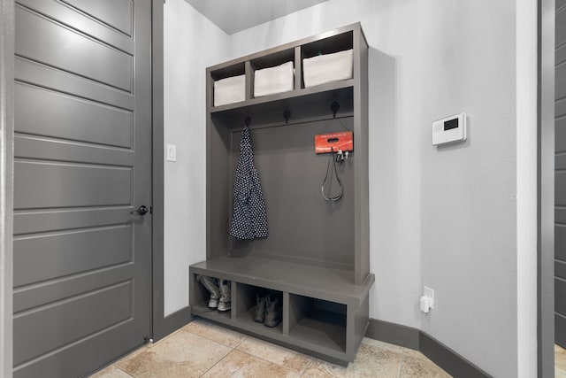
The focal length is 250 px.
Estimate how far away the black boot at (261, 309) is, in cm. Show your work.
Opposite edges: (262, 290), (258, 322)
Real span ≈ 22.7 cm
Span in the image = √((262 − 258)² + (322 − 290)²) = 32 px
Distance from the camera = focal length × real span ÷ span in the image = 250 × 22.7 ÷ 32 = 177.3 cm
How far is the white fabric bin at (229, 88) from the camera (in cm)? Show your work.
Opposite edges: (244, 74), (214, 106)
Real span ≈ 35.6 cm
Span in the image = √((244 − 214)² + (106 − 74)²) = 44 px
Distance from the camera = focal length × real span ÷ span in the image = 250 × 35.6 ÷ 44 = 202.3 cm
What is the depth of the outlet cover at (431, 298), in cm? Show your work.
Opposite edges: (431, 288), (431, 309)
Real span ≈ 13.3 cm
Span in the image = 309 − 288 = 21 px
Distance from the camera = focal length × real span ÷ span in the image = 250 × 13.3 ÷ 21 = 158.3 cm
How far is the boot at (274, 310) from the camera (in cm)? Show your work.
Opposite edges: (275, 293), (272, 327)
Real span ≈ 24.1 cm
Span in the image = √((275 − 272)² + (327 − 293)²) = 34 px
Distance from the camera = focal length × real span ÷ span in the image = 250 × 24.1 ÷ 34 = 177.2 cm
